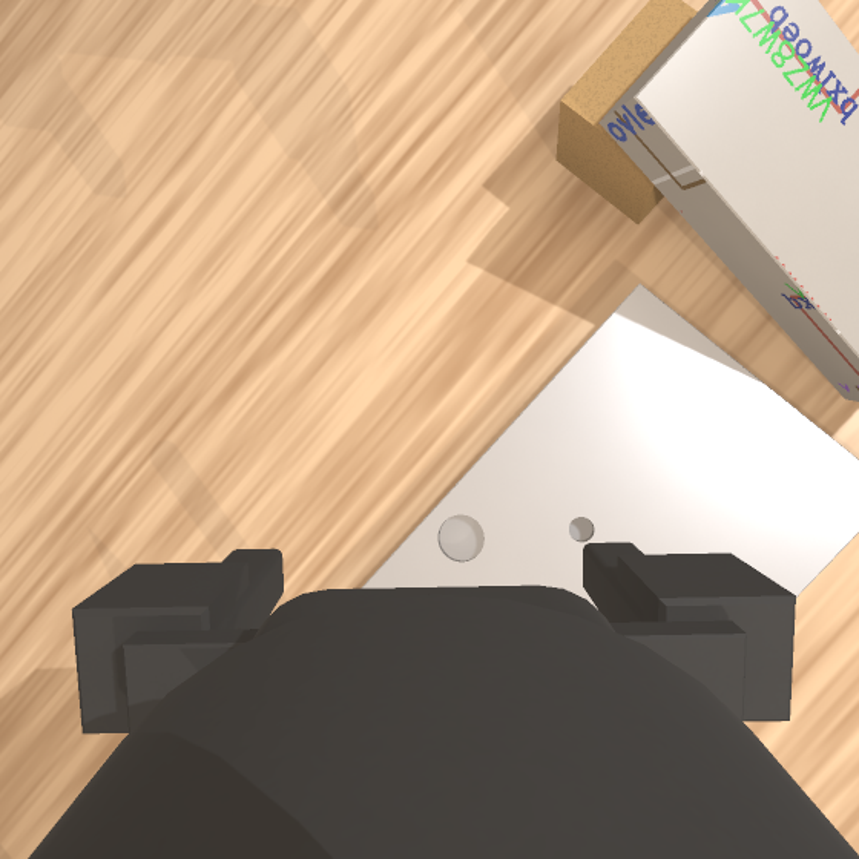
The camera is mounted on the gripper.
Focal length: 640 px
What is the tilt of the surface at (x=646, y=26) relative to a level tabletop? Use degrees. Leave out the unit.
0
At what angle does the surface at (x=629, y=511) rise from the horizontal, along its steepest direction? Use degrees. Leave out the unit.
0
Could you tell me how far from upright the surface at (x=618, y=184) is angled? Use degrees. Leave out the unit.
0
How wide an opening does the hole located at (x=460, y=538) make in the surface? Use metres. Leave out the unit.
0.017
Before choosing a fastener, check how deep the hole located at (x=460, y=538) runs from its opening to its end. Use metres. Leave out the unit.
0.005
